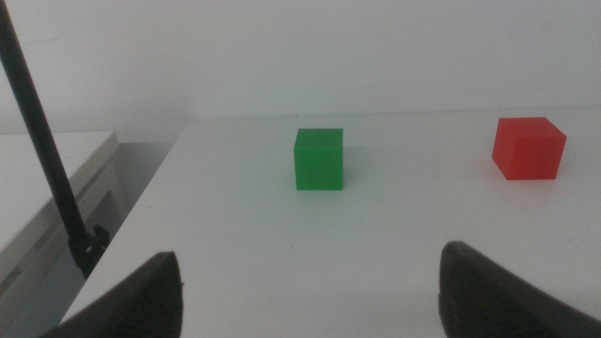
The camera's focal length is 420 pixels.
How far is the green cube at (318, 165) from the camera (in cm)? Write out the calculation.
Actual size ≈ 7.0 cm
Edges: (318, 129), (318, 190)
Apparent size = 190 - 129 = 61 px
Distance = focal length × actual size / apparent size = 420 × 7.0 / 61 = 48.2 cm
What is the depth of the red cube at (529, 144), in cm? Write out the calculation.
Actual size ≈ 7.0 cm
Edges: (529, 117), (529, 178)
Apparent size = 178 - 117 = 61 px
Distance = focal length × actual size / apparent size = 420 × 7.0 / 61 = 48.2 cm
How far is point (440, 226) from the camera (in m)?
0.401
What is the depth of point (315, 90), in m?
0.635
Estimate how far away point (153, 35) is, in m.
0.607
